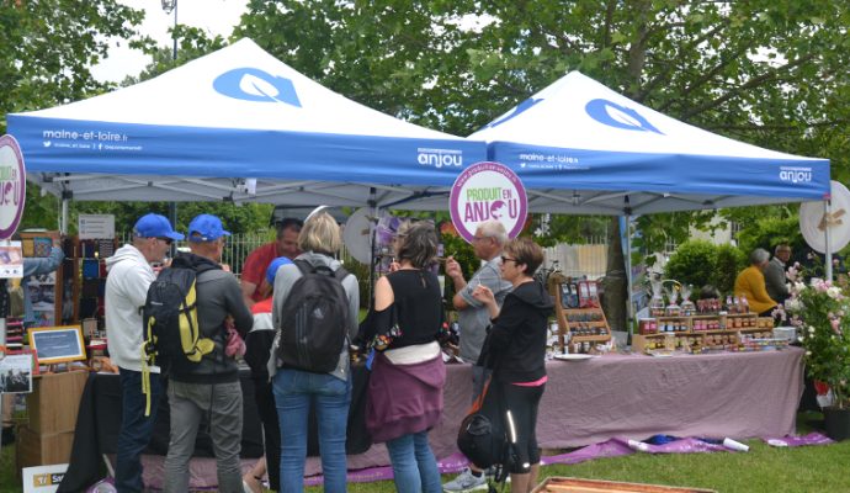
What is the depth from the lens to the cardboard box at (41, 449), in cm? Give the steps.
Opposite edges: (15, 446), (71, 446)
True span across the view ≈ 31.0 cm
Apparent span = 71 - 15 = 56 px
Focal length ≈ 830 px
Distance from the camera = focal length × true span / apparent span = 830 × 31.0 / 56 = 459.5 cm
